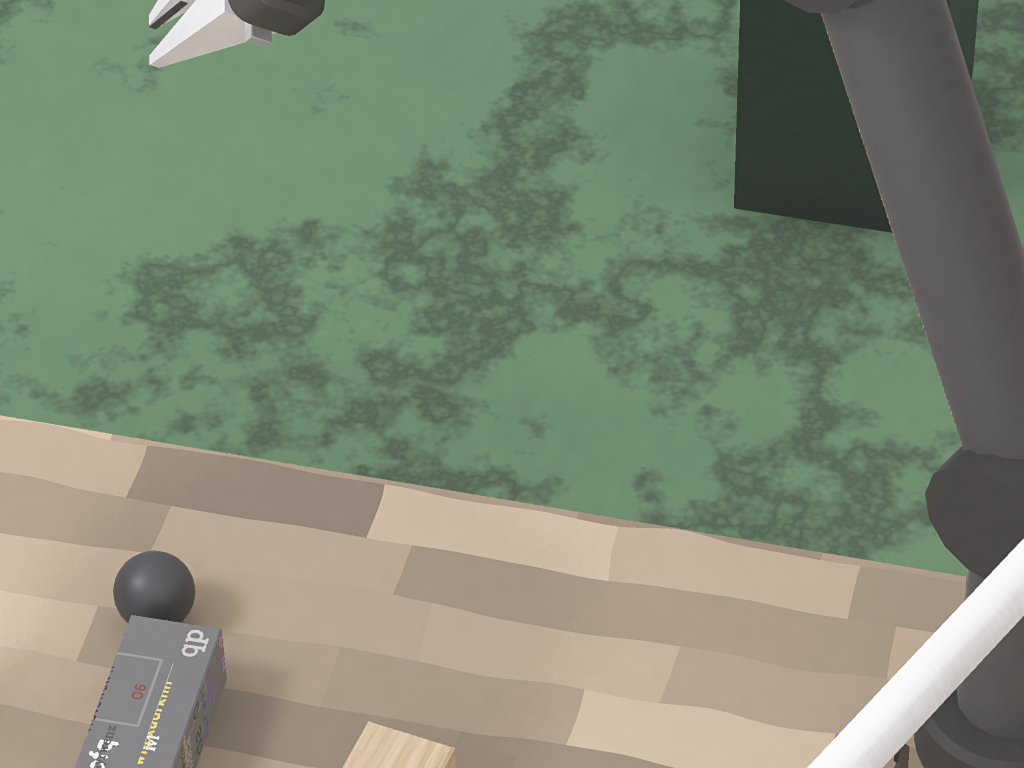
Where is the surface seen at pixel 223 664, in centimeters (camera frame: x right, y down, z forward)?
(-13.8, 13.4, 204.0)

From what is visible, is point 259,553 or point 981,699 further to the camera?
point 259,553

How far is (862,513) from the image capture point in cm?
313.2

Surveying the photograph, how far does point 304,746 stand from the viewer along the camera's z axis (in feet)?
6.638

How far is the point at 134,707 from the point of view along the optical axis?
6.535 ft

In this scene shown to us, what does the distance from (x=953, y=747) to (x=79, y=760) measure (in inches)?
15.94

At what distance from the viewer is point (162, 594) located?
80.62 inches

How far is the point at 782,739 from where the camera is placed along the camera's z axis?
2022 millimetres

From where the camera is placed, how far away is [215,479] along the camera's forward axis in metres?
2.146

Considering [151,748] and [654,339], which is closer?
[151,748]

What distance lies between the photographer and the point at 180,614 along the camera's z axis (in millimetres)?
2057

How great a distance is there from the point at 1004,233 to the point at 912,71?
0.306ft

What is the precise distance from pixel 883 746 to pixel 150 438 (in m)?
1.764

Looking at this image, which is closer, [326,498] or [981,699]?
[981,699]

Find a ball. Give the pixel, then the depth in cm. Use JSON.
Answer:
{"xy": [154, 587], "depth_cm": 204.7}

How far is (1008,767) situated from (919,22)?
15.58 inches

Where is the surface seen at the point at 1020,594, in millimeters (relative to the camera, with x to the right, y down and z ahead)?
(182, 76, 1528)

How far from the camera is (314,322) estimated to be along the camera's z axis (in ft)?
10.762
